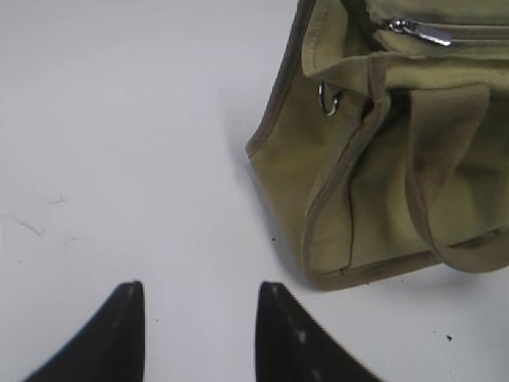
Query: What is the two-direction offset between the gripper axis and the zipper at pixel (x=440, y=34) in inches?
Result: Right: 5.8 inches, up: 2.0 inches.
Query: Does the end effector have to travel left to line up with the bag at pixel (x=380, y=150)? (yes/no)
Result: No.
